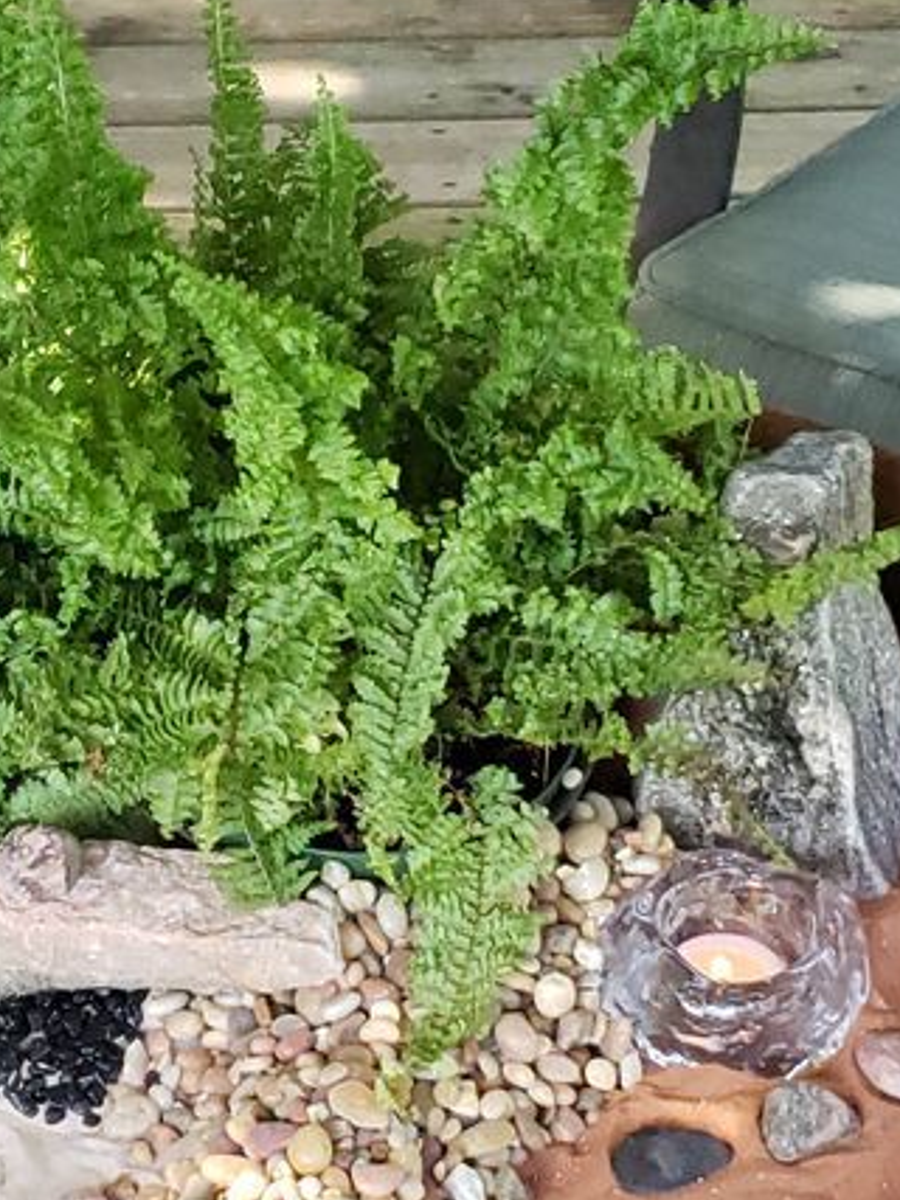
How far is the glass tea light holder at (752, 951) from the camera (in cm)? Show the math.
Endpoints: (602, 964), (870, 964)
Actual size ≈ 10.0 cm
Size in the image = 870 - 602 = 268 px
Focal length ≈ 2950 px
Depth = focal length * actual size / size in the image = 2950 * 10.0 / 268 = 110.1 cm
